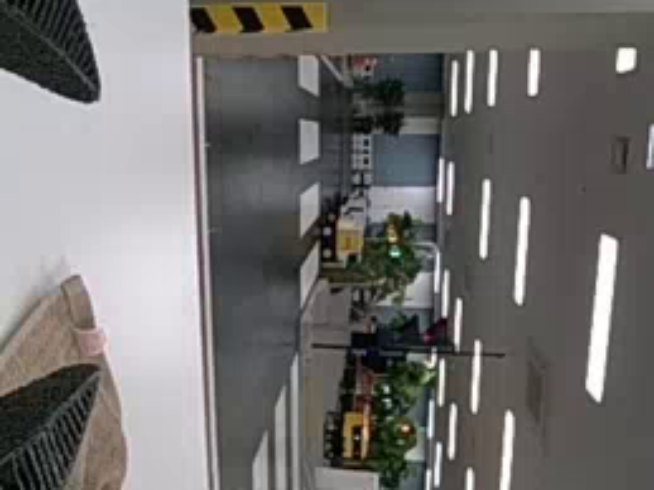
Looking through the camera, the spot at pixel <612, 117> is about 13ft away.
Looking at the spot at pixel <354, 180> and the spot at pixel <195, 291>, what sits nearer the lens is the spot at pixel <195, 291>.
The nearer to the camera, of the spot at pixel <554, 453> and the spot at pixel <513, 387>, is the spot at pixel <554, 453>.
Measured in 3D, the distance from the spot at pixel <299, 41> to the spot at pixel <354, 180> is 31ft.
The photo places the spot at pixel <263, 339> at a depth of 16ft.
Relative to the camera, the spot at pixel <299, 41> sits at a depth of 8ft.
